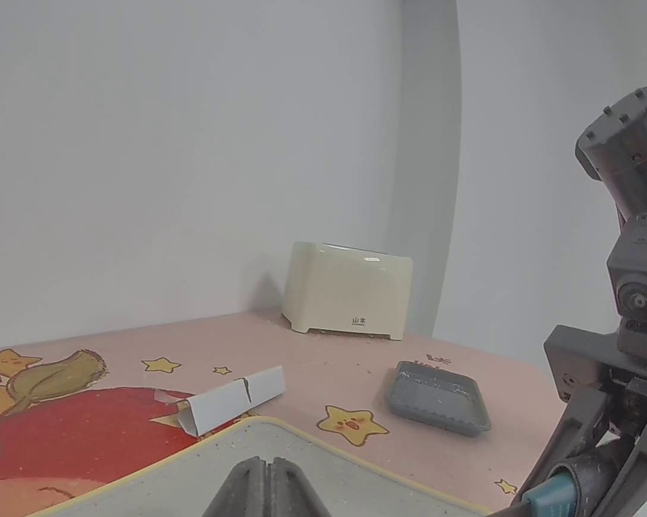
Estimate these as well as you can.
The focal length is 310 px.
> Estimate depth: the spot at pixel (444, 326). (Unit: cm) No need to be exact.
About 123 centimetres.
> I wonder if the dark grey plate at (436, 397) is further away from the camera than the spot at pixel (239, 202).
nope
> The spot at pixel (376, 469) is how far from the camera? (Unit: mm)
Maybe 185 millimetres.
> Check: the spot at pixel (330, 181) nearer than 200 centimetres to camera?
yep
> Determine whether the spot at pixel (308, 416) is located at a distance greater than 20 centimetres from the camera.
yep
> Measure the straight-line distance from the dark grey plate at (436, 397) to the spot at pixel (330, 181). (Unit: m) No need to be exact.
It comes to 0.65 metres.
